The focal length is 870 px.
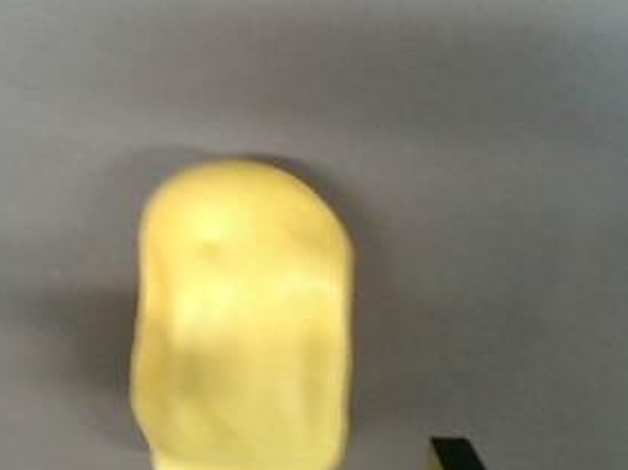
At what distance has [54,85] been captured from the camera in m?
0.219

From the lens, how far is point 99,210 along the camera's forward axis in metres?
0.229

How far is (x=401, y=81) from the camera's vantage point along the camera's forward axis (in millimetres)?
229

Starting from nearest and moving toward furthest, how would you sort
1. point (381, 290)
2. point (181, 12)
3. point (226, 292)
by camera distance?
point (226, 292)
point (181, 12)
point (381, 290)

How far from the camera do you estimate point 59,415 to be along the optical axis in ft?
0.795

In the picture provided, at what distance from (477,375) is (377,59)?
0.307ft

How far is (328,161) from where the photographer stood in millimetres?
233

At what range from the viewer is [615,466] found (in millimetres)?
264

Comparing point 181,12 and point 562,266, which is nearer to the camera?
point 181,12

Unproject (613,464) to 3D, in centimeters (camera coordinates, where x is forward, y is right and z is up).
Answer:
(26.4, 8.5, -6.5)

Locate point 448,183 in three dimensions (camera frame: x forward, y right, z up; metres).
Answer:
(0.238, 0.036, 0.014)

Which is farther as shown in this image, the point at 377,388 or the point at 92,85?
the point at 377,388

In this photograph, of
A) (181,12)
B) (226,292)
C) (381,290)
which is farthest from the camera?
(381,290)

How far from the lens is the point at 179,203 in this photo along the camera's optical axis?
18.1 centimetres

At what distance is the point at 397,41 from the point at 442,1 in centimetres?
1.5

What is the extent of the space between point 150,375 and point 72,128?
0.239 feet

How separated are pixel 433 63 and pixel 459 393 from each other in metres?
0.093

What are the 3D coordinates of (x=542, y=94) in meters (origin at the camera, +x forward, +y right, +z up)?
(0.234, 0.060, 0.038)

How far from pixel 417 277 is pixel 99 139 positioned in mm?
95

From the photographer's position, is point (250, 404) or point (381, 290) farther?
point (381, 290)

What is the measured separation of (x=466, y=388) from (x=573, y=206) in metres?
0.059

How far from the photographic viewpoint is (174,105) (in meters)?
0.224

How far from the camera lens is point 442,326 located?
247mm
